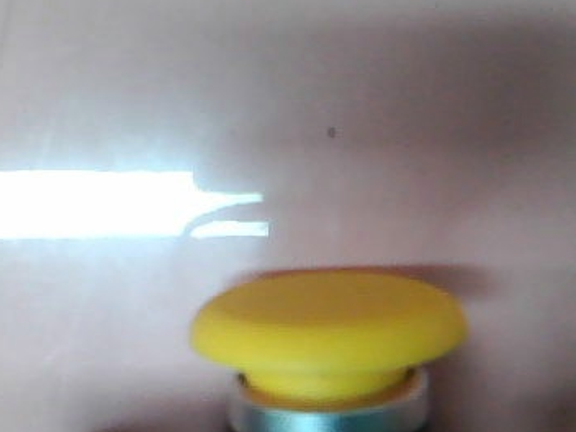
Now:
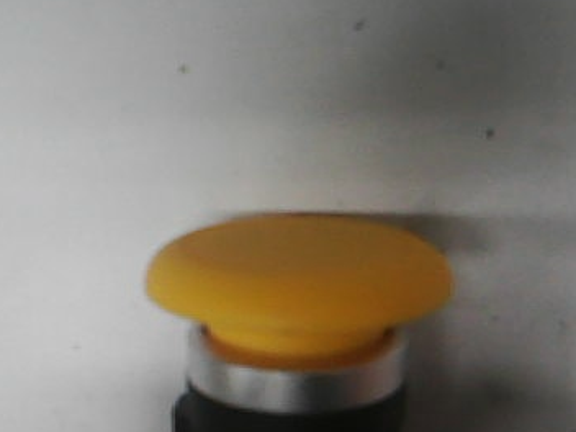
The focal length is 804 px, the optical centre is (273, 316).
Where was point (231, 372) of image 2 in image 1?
moved
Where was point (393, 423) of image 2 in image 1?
on the gripper
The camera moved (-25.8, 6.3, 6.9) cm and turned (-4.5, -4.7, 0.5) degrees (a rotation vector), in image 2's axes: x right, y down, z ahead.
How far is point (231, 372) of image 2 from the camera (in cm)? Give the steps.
Same point in image 1: it moved, so can't triangulate
Depth ≈ 9.4 cm
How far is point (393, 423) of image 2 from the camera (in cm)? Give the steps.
Same point in image 1: it moves with the camera, so can't triangulate
Depth ≈ 10.2 cm
